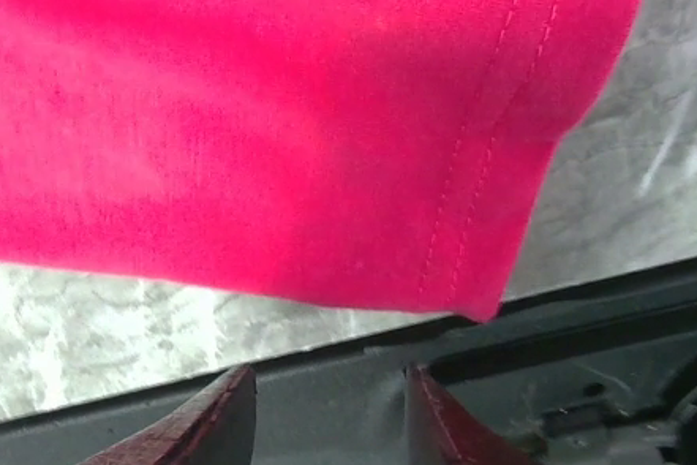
sideways move needed to align with the cloth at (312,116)? left by 0.1 inches
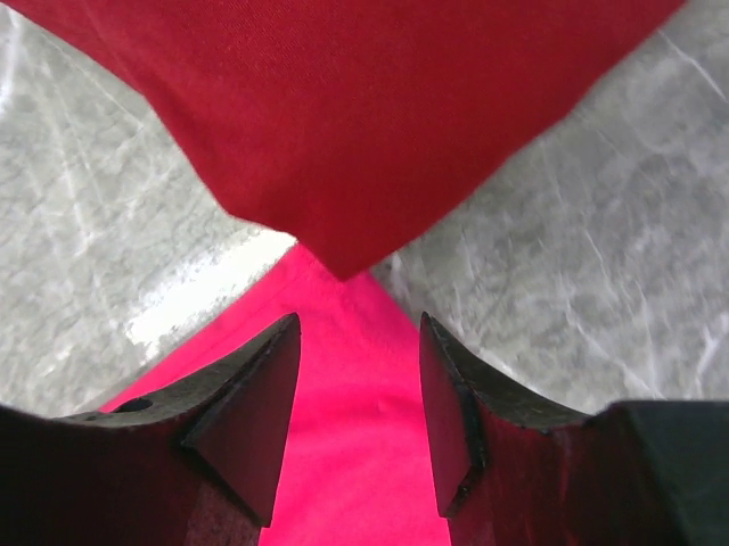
sideways move needed to align with the magenta cloth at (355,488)? left by 0.1 inches
